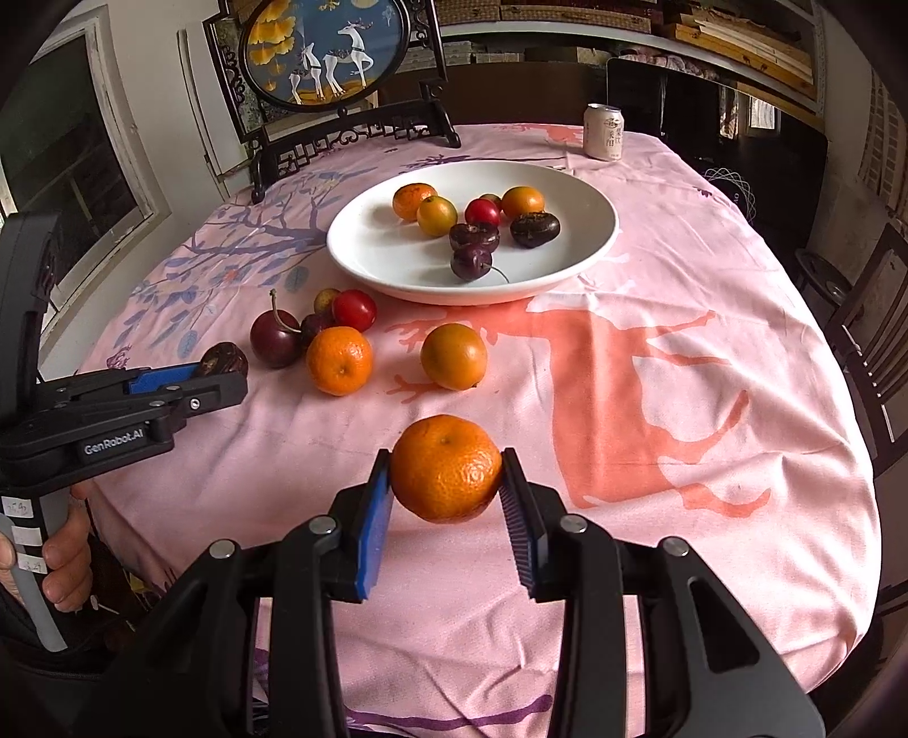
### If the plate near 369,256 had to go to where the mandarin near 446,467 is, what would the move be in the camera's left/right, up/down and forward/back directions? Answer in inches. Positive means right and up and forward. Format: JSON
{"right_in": 2.7, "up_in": -5.1, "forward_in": -7.3}

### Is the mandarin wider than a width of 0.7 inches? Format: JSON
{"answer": true}

